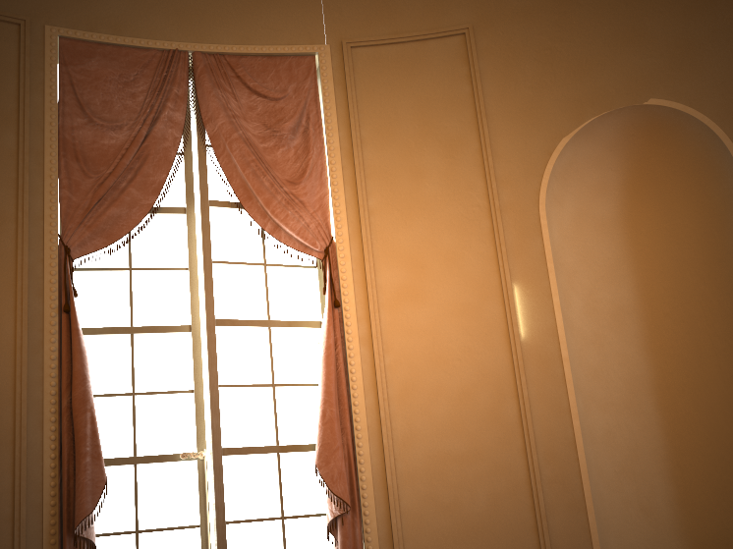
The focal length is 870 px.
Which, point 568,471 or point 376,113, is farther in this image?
point 376,113

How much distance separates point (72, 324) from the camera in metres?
3.81

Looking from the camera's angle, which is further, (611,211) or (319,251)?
(611,211)

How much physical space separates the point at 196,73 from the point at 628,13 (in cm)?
222

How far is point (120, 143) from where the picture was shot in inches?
165

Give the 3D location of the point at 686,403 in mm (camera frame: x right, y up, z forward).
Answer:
(1585, -638, 4298)

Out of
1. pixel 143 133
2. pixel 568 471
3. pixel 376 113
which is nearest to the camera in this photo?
pixel 568 471

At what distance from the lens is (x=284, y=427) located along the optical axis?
4.19 meters

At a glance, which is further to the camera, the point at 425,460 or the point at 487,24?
the point at 487,24

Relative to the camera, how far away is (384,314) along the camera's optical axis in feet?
13.9

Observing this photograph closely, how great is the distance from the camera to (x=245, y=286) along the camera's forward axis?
4.34 metres

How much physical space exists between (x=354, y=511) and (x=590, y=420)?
121 centimetres

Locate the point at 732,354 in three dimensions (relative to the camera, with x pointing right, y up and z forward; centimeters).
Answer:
(177, -38, 419)

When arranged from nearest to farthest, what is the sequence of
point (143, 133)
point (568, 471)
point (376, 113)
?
point (568, 471)
point (143, 133)
point (376, 113)

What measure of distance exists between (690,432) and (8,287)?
10.7 feet

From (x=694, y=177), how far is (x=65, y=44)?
3.20 meters

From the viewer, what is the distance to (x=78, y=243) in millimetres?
4000

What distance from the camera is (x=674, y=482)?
4217 mm

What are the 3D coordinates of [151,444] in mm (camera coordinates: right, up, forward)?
(-1002, -794, 4053)

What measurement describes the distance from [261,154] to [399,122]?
2.40 feet

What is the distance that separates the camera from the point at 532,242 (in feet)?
14.0

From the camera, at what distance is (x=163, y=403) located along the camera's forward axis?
413cm

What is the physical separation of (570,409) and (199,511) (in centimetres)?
178
